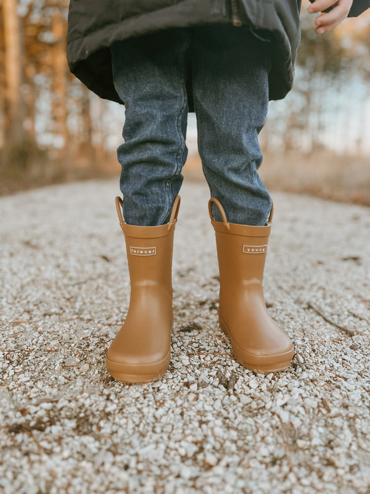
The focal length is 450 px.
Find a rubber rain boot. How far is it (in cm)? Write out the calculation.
Pixel: (146, 303)
Edges: (137, 381), (177, 196)
Size in pixels = √((177 - 137)² + (381 - 196)²) = 189 px
Actual size ≈ 22.7 cm
Distance from the camera = focal length · actual size / size in pixels = 450 · 22.7 / 189 = 54.0 cm
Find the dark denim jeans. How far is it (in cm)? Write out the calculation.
Pixel: (214, 111)
Edges: (164, 222), (194, 28)
Size in pixels = √((194 - 164)² + (222 - 28)²) = 196 px
Actual size ≈ 23.2 cm
Distance from the camera = focal length · actual size / size in pixels = 450 · 23.2 / 196 = 53.3 cm
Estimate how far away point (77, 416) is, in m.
0.459
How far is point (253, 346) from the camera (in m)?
0.533
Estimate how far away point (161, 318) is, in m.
0.547
